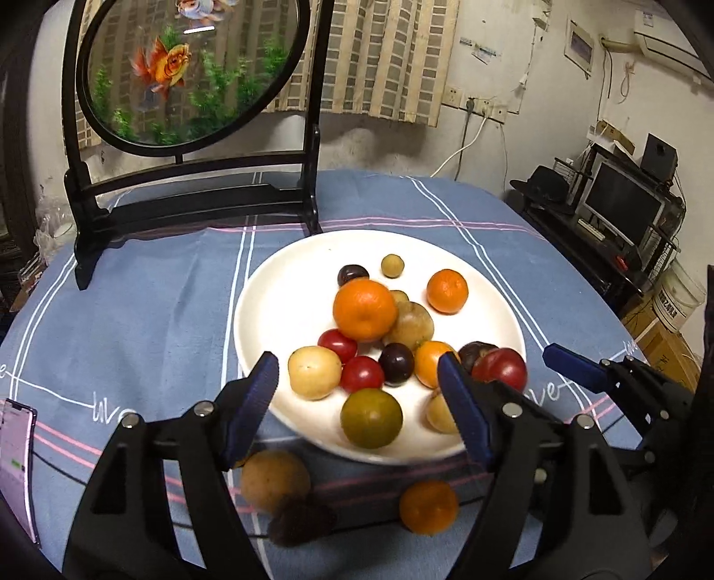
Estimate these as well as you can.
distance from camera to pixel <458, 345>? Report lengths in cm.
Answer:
24.1
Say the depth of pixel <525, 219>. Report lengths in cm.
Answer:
104.4
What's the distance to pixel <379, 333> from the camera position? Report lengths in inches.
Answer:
7.3
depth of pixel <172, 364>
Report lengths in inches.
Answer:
7.3
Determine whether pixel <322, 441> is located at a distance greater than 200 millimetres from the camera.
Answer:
No.
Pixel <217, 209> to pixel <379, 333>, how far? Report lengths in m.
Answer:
0.272
